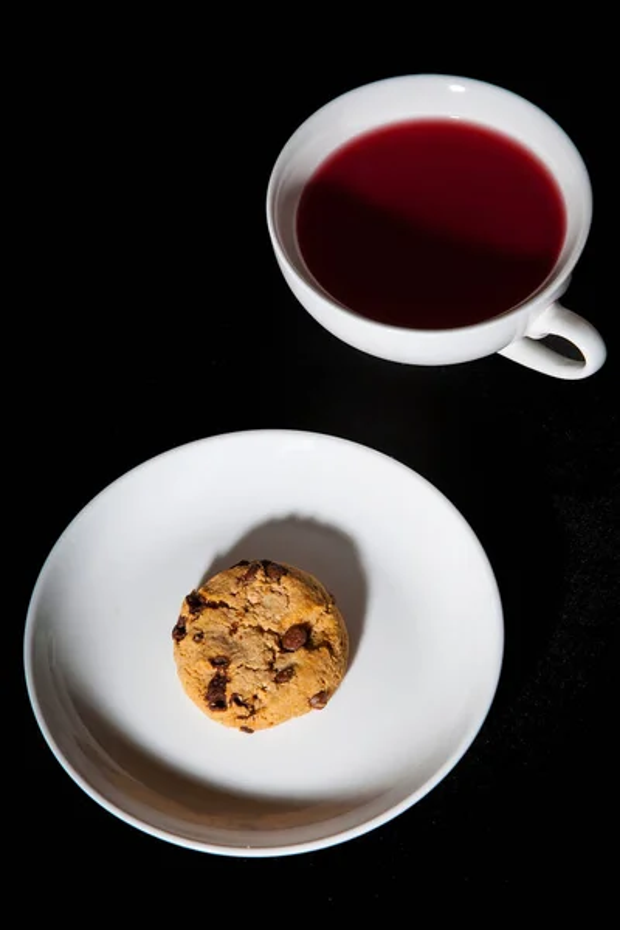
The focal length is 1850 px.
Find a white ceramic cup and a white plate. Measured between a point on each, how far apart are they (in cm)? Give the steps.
White ceramic cup: pixel (465, 338), depth: about 53.0 cm
White plate: pixel (304, 757), depth: about 56.5 cm
Gap in the image plane: about 13.4 cm
Depth gap = 56.5 - 53.0 = 3.5 cm
Distance = sqrt(gap in the image plane^2 + depth gap^2) = sqrt(13.4^2 + 3.5^2) = 13.8 cm
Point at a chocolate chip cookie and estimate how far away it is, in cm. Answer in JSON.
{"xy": [261, 645], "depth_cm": 56.5}
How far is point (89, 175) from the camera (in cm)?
64.7
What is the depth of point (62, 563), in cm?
57.8
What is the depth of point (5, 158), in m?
0.653
